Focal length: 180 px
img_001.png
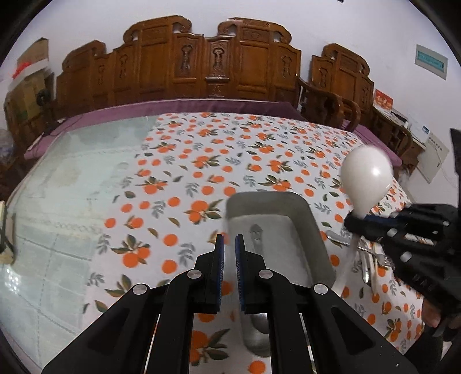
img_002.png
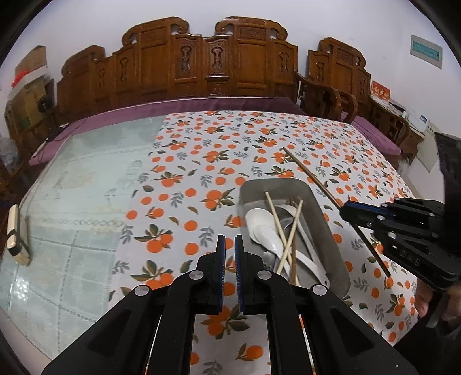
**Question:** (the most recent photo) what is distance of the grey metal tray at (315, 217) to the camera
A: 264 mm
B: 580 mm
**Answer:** A

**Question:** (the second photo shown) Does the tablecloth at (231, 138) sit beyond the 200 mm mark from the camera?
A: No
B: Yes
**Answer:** B

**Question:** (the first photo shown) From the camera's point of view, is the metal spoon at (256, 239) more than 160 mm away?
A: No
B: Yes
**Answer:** B

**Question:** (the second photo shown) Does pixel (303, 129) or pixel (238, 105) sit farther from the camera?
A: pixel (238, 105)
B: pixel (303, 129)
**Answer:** A

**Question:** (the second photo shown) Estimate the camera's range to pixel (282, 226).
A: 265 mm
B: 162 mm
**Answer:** A

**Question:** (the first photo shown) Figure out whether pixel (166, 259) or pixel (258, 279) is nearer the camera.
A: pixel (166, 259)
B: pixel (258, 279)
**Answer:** B

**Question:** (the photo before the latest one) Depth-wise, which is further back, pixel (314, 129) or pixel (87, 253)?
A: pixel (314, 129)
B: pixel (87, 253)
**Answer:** A

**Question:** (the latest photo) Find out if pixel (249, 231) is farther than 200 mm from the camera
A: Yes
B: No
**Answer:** A

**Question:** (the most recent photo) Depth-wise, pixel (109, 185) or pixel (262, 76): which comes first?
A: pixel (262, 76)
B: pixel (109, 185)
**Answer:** B

